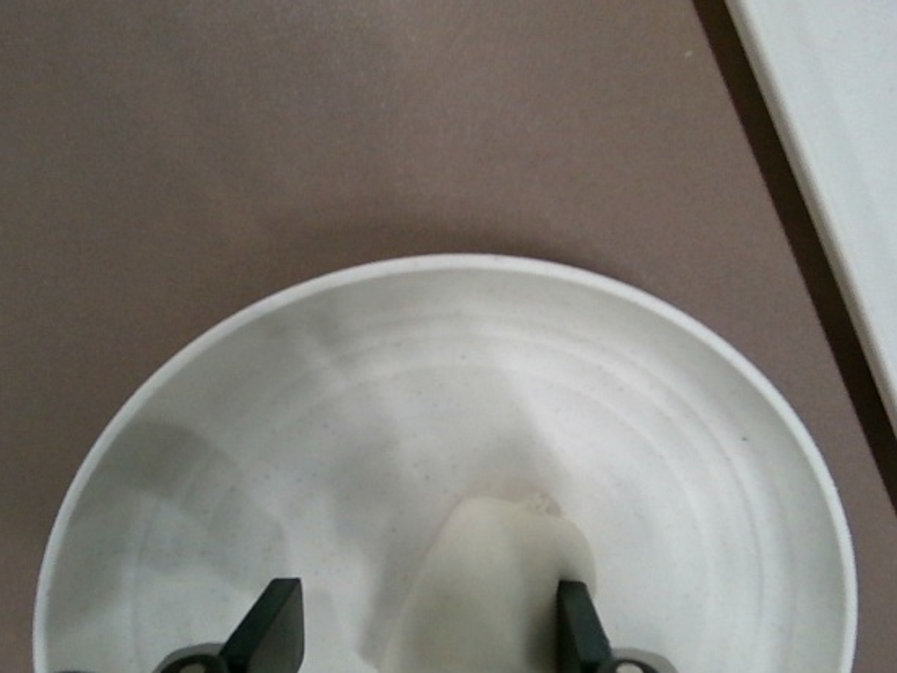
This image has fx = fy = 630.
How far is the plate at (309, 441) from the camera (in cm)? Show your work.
True span ~ 17.7 cm
Edge pixels: (59, 516), (844, 516)
Span in pixels = 844 - 59 = 785 px
Distance from the camera = focal length * true span / span in pixels = 630 * 17.7 / 785 = 14.2 cm
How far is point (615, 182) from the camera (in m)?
0.15
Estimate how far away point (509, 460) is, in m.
0.16
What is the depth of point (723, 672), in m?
0.17
